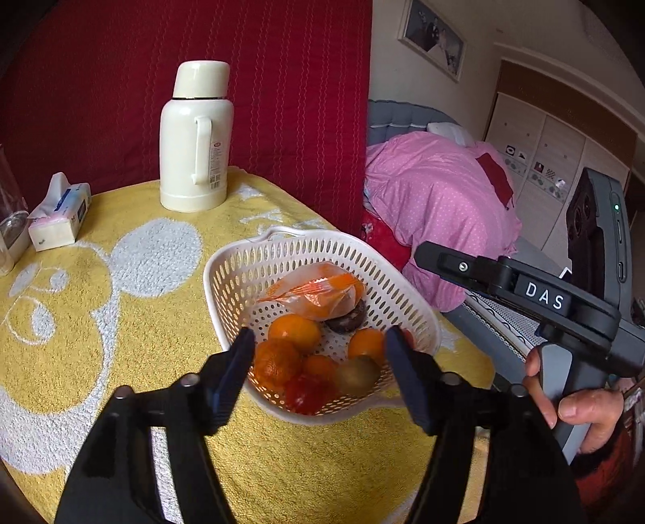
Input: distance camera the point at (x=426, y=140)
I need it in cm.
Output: 130.4cm
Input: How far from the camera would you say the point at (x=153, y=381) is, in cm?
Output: 15.6cm
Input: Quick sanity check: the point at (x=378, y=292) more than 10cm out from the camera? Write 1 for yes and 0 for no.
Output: 1
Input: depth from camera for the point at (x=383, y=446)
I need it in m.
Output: 0.159m
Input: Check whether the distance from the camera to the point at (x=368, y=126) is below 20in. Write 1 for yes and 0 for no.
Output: 0
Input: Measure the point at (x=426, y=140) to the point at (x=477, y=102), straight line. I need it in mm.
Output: 1975mm
